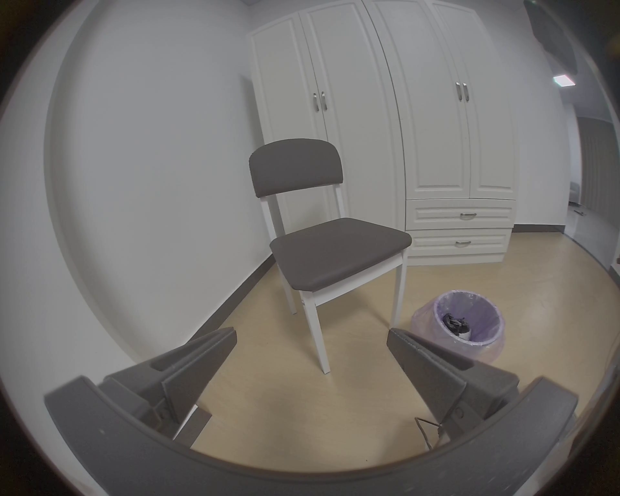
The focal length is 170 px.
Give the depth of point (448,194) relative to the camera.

Approximately 746 mm.

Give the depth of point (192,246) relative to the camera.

Approximately 728 mm.

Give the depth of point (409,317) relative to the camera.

Approximately 673 mm.

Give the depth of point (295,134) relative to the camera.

Approximately 858 mm.

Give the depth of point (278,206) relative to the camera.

Approximately 1168 mm.

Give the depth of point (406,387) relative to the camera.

Approximately 406 mm.

